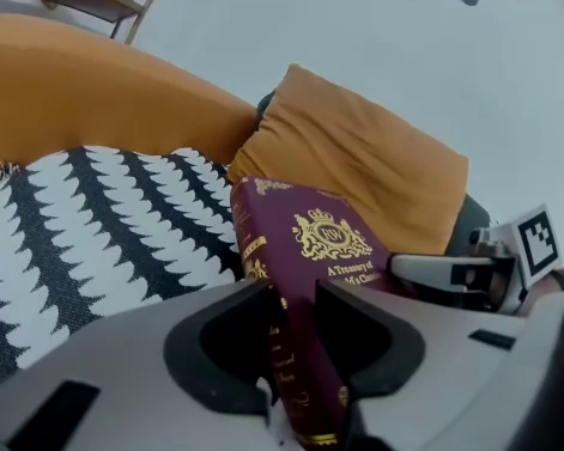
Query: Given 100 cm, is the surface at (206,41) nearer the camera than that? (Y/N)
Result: Y
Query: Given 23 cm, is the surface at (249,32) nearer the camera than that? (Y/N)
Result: N
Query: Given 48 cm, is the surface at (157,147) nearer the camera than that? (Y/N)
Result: Y
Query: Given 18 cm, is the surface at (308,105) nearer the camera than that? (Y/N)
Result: N
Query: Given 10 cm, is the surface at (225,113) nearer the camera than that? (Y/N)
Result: N
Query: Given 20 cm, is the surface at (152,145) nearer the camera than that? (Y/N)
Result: N
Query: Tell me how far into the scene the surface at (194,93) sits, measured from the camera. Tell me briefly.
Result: Approximately 25.0 cm.
